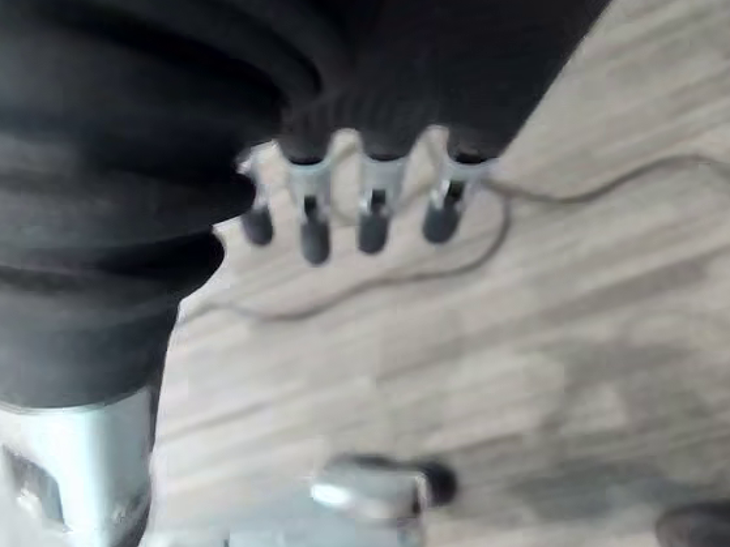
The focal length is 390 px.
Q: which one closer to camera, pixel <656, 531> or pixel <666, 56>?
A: Pixel <656, 531>.
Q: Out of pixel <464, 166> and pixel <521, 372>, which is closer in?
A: Pixel <464, 166>.
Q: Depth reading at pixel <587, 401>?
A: 49.0 centimetres.
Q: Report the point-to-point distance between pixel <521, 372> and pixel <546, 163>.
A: 28.6 centimetres.
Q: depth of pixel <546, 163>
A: 56.6 centimetres.
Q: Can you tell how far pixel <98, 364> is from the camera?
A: 13.1 centimetres.
